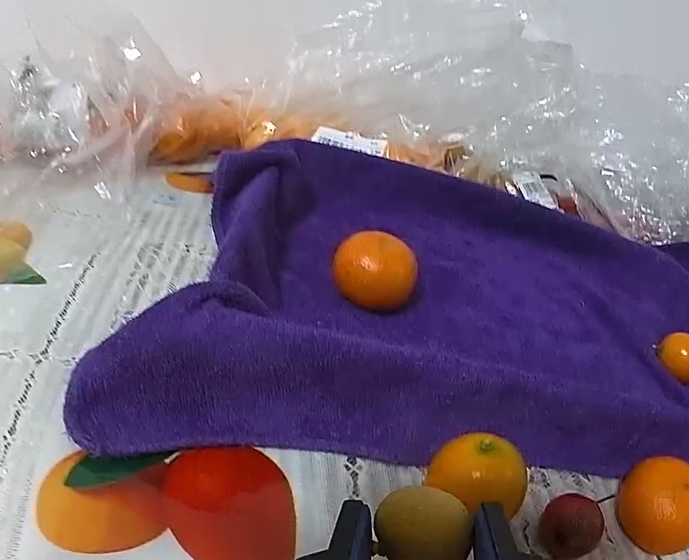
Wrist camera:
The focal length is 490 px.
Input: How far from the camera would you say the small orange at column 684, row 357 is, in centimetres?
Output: 23.9cm.
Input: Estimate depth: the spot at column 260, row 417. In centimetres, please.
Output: 15.5cm.
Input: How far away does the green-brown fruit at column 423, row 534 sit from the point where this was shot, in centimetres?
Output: 10.2cm.
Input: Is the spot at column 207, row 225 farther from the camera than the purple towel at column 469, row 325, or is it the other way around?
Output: The spot at column 207, row 225.
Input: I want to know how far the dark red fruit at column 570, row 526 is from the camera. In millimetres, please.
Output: 135mm.
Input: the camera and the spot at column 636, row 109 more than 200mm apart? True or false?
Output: True.
